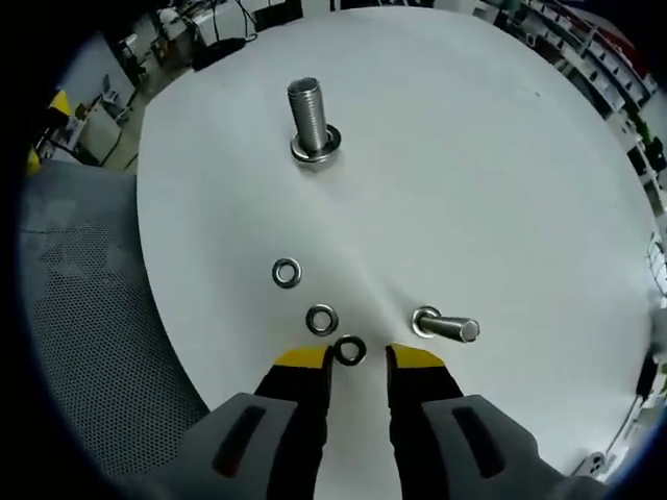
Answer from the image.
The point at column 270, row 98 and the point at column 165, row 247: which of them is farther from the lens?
point at column 270, row 98

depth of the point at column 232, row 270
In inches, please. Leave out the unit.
5.3

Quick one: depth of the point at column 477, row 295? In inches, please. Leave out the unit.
5.1

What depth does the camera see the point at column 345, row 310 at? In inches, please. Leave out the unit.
5.0

